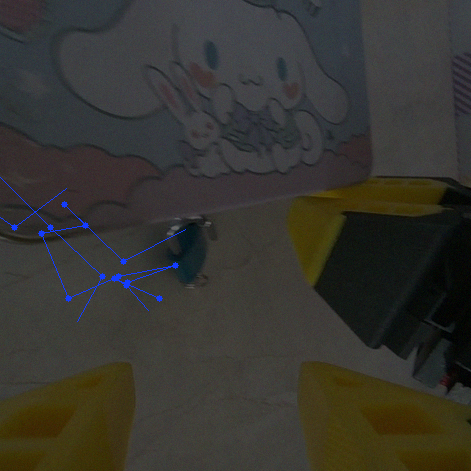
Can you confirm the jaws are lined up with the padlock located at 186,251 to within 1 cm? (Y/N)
N.
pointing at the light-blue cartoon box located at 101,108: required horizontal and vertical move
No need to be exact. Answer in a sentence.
Slide 3 cm to the left and 6 cm up.
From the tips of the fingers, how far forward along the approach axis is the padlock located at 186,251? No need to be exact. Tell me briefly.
Something like 10 cm.
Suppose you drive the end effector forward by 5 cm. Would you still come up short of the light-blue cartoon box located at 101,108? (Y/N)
N.
